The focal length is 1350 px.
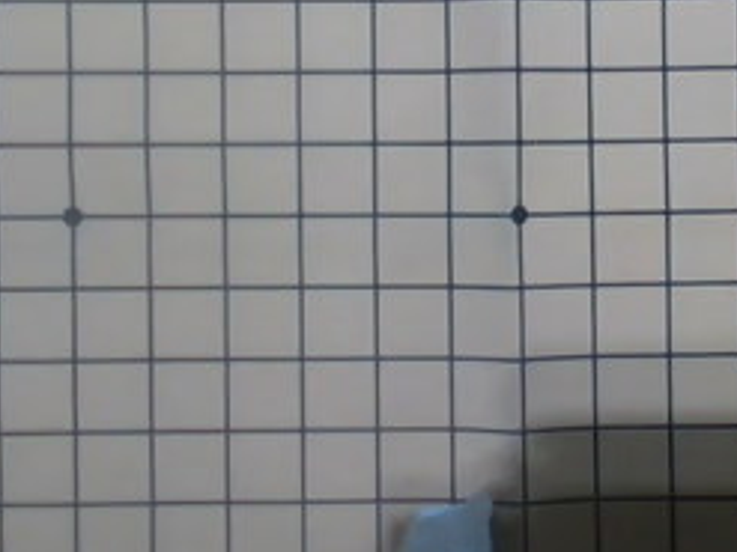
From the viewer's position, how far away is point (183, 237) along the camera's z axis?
0.434 m

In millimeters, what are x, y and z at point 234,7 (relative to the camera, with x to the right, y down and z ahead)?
(-42, -84, 426)

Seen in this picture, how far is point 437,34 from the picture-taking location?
1.376 ft

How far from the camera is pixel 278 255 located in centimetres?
43.1

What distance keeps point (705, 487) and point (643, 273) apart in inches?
2.78

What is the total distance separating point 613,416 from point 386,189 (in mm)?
101

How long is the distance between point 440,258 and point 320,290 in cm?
3.9

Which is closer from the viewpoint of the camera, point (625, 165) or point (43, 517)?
point (625, 165)

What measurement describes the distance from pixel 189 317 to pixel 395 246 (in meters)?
0.069

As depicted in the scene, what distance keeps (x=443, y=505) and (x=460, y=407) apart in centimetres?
3.1

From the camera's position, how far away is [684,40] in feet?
1.348

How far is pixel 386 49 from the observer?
42.2cm

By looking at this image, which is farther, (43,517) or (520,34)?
(43,517)

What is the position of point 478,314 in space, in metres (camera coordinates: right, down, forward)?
(0.035, 0.012, 0.425)

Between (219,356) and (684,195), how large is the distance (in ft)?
0.509

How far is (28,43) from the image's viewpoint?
434 mm

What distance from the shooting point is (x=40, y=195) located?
43.8 centimetres

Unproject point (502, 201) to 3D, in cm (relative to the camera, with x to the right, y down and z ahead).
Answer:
(4.2, -2.3, 42.1)

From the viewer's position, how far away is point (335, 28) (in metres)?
0.423

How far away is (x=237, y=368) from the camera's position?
435mm
